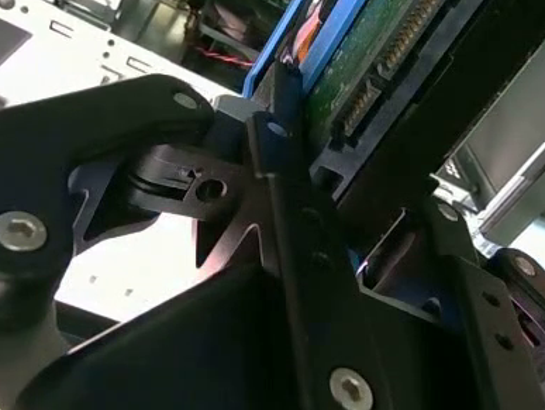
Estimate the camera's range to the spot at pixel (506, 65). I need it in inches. roughly 4.2 inches
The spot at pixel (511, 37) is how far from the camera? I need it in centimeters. roughly 10.3 centimeters
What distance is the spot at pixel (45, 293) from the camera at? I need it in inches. roughly 2.8 inches
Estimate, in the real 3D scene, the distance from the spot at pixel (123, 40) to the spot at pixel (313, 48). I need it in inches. roughly 5.5 inches
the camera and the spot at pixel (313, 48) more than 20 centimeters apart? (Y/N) N
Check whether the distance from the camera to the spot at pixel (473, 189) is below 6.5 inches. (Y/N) N
